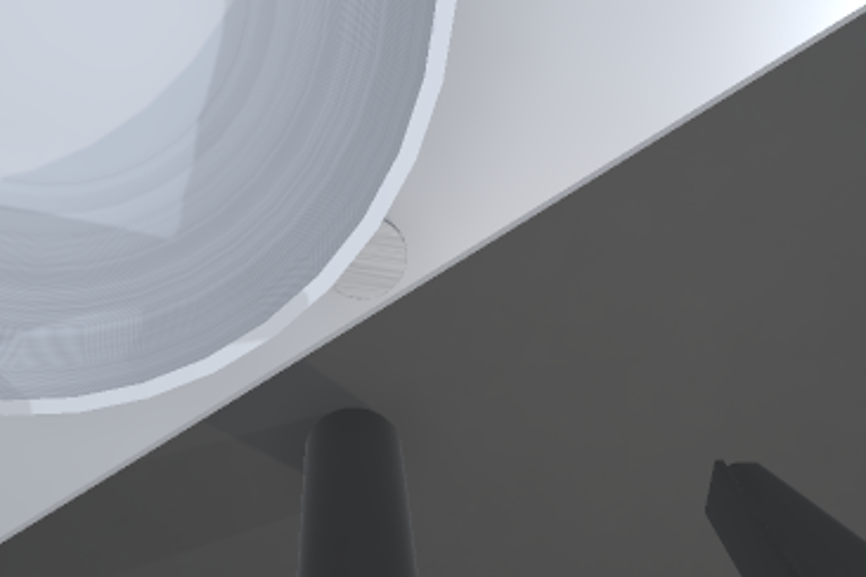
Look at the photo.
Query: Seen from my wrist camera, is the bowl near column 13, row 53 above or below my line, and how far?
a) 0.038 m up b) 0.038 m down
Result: a)
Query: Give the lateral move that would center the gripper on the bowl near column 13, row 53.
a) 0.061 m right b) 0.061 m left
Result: b)
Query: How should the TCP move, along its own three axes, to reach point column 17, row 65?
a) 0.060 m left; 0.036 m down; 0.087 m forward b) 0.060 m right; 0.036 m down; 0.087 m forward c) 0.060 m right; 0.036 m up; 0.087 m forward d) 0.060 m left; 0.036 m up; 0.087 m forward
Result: d)
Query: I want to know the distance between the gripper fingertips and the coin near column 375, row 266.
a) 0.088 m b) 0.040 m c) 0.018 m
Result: a)
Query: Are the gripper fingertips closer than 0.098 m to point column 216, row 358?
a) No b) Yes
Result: b)
